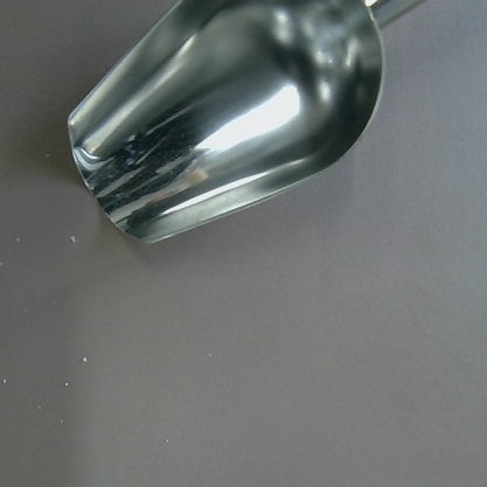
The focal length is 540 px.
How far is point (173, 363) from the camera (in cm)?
28.3
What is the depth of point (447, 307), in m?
0.28
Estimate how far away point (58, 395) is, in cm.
28.2
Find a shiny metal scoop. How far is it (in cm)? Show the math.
Position in the image: (241, 96)
Edges: (75, 159), (378, 37)
Size in pixels = √((378 - 75)² + (159 - 37)²) = 327 px
Actual size ≈ 14.5 cm
Depth = focal length · actual size / size in pixels = 540 · 14.5 / 327 = 23.9 cm
